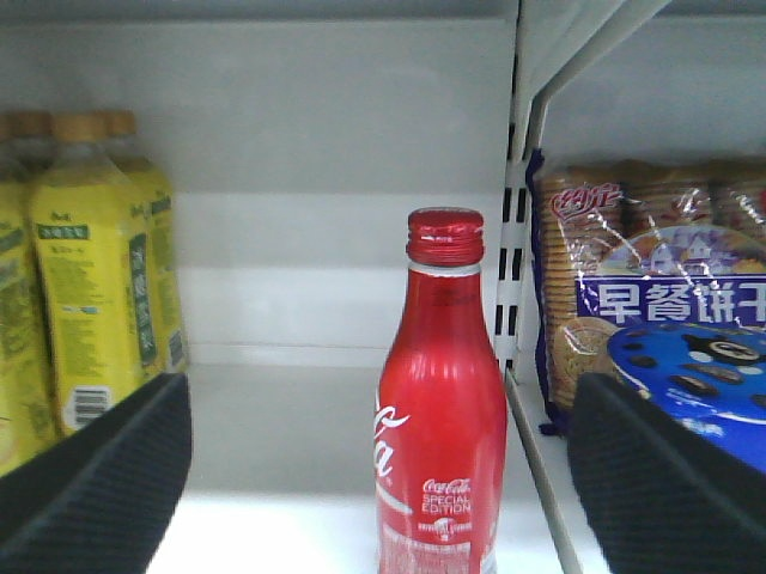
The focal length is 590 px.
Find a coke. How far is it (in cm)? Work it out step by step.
Location: (439, 401)
Opposite edges: (378, 389), (504, 394)
Apparent span = √((504 - 378)² + (394 - 389)²) = 126 px
Actual span ≈ 5.1 cm
Depth = focal length · actual span / apparent span = 590 · 5.1 / 126 = 23.9 cm
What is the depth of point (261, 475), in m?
0.382
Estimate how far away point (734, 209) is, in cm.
39.7
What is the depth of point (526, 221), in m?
0.492
